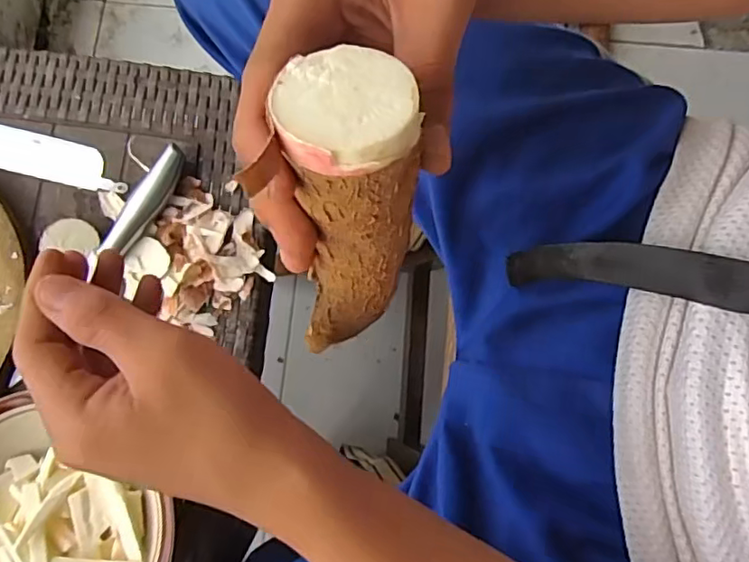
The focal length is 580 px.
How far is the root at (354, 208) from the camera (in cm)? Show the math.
Edges: (350, 45), (314, 352)
Actual size ≈ 11.4 cm
Size in pixels = sqrt((350 - 314)^2 + (352 - 45)^2) = 309 px
Distance = focal length * actual size / size in pixels = 580 * 11.4 / 309 = 21.4 cm
